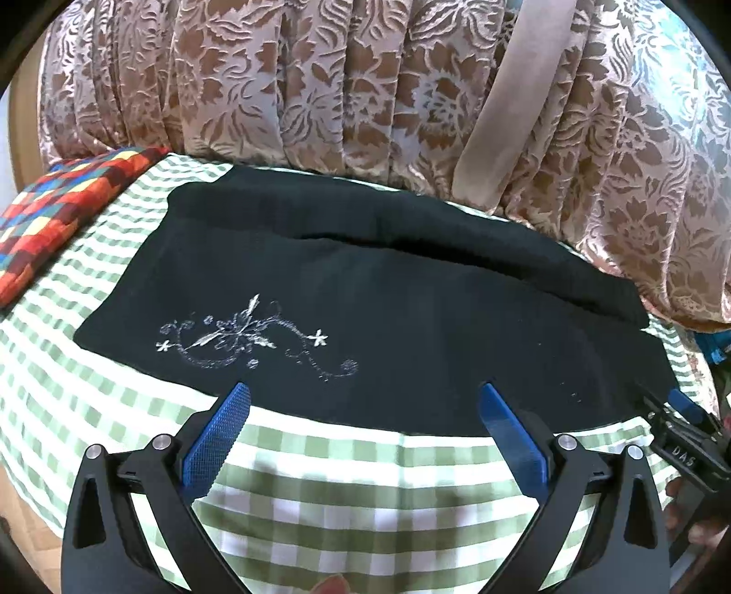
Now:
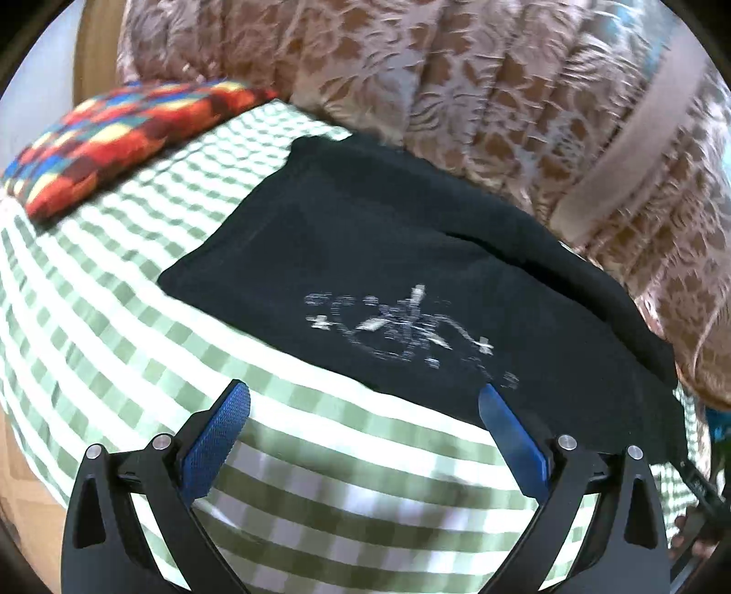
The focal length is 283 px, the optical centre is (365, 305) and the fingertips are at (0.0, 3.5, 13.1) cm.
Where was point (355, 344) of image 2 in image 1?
[190, 359]
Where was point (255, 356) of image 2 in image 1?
[129, 380]
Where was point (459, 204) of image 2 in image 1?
[310, 207]
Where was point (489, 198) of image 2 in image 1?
[342, 190]
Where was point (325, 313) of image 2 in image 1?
[170, 338]
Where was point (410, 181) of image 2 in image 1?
[261, 201]
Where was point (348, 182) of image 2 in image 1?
[210, 218]
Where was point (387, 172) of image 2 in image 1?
[241, 199]
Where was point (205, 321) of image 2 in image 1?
[102, 361]
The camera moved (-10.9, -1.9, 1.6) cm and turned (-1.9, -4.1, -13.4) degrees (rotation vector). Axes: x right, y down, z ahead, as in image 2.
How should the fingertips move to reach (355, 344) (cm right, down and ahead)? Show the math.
In image 1: (190, 359)
Lens distortion: too large to triangulate
Estimated depth ~ 16.3 cm
Right of the camera = (x - centre x) * depth / focal length = (355 - 365) * 16.3 / 283 = -0.6 cm
Down from the camera = (y - centre y) * depth / focal length = (344 - 305) * 16.3 / 283 = 2.2 cm
Offset = (right, down, depth) - fingertips = (-0.6, 2.2, 16.3) - (0.0, 3.5, 13.1) = (-0.6, -1.3, 3.2) cm
Between the fingers? no
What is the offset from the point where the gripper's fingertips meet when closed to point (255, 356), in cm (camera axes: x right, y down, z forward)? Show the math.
In image 1: (129, 380)
Lens distortion: too large to triangulate
Estimated depth ~ 14.2 cm
Right of the camera ~ -5.9 cm
Down from the camera ~ 2.7 cm
Offset = (right, down, depth) - fingertips = (-5.9, 2.7, 14.2) - (0.0, 3.5, 13.1) = (-5.9, -0.8, 1.1) cm
Between the fingers? no
